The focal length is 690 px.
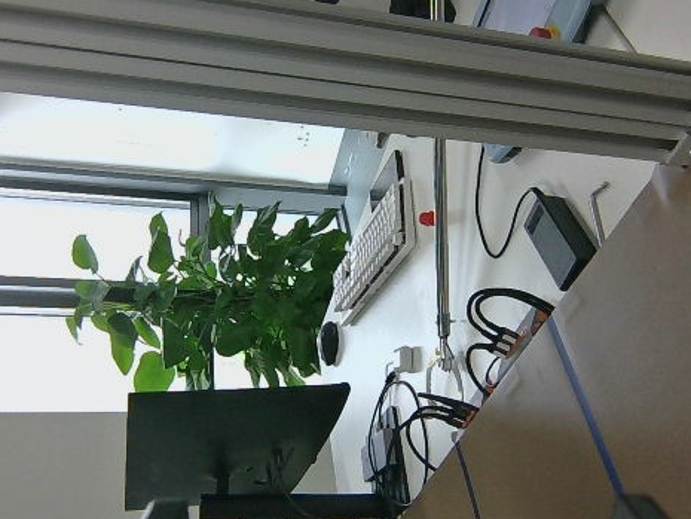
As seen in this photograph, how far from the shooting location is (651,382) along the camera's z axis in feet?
1.65

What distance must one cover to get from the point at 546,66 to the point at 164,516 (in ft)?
1.11

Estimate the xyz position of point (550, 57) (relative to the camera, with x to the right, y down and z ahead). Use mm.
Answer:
(116, -115, 393)

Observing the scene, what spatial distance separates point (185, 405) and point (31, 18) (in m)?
0.71

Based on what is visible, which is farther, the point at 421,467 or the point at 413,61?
the point at 421,467

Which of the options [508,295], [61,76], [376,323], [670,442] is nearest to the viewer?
[61,76]

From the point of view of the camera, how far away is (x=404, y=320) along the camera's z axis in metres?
1.19

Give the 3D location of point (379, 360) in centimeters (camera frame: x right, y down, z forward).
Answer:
(6.5, 19.3, 132.0)

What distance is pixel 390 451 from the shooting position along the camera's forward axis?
3.876 ft

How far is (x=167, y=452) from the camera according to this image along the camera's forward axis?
3.521 ft

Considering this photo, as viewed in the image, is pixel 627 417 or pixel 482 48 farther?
pixel 627 417

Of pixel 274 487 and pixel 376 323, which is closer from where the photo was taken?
pixel 274 487

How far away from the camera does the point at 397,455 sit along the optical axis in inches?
45.70

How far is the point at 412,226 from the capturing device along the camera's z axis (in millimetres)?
1163

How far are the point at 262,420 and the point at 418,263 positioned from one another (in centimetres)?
35.7

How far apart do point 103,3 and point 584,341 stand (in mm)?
447

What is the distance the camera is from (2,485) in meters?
2.45

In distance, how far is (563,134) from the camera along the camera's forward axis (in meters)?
0.43

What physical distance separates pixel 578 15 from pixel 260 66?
17.95 inches

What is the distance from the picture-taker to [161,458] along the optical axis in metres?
1.08

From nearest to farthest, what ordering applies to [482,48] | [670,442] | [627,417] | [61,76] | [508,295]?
[61,76]
[482,48]
[670,442]
[627,417]
[508,295]

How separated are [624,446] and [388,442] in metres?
0.70

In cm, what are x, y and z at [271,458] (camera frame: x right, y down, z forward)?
(-12.4, 33.2, 114.9)
